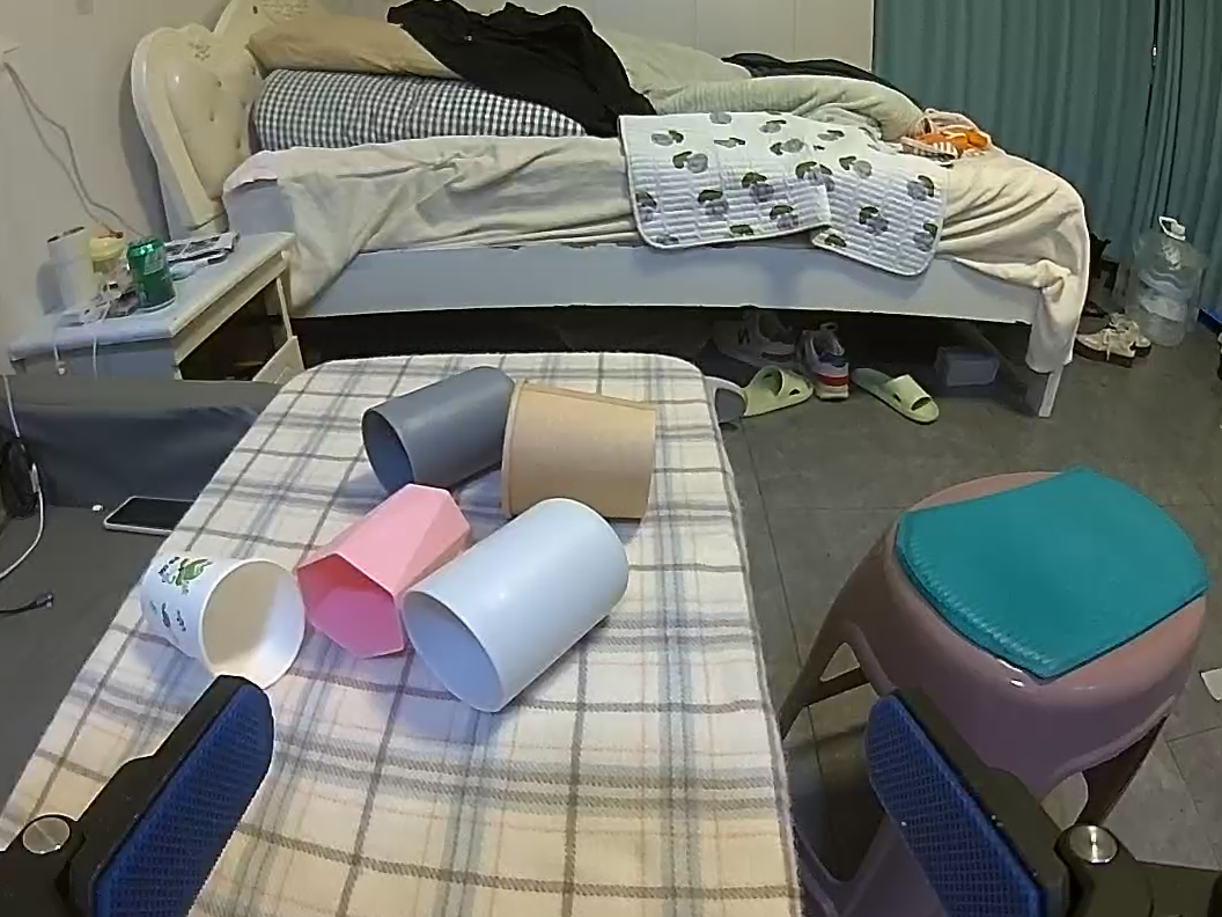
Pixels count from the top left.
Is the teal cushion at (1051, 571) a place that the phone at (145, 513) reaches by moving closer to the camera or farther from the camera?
closer

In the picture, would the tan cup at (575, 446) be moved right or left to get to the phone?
left

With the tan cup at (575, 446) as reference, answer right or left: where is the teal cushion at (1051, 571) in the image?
right

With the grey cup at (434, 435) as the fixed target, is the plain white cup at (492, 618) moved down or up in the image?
up

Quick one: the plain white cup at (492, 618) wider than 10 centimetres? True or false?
false

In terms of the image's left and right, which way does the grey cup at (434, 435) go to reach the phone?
left

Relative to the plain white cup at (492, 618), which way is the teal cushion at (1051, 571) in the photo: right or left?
right

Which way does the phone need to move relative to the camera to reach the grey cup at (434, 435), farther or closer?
closer

